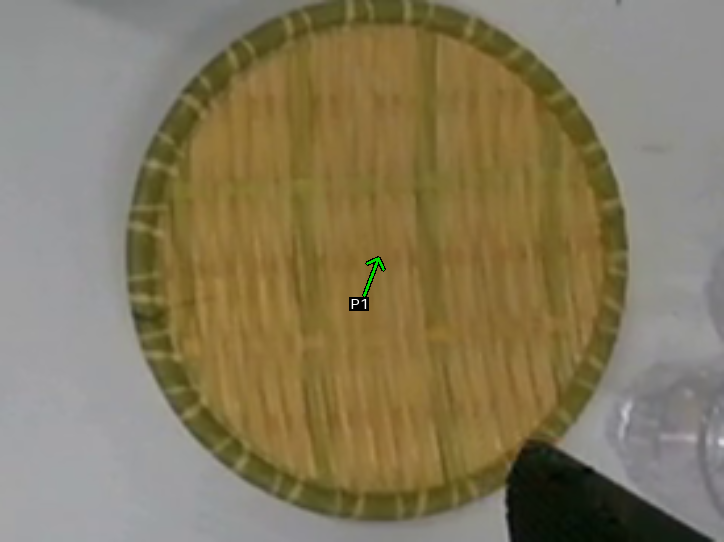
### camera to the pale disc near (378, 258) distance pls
about 41.0 cm

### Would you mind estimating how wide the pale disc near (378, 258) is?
about 17.7 cm

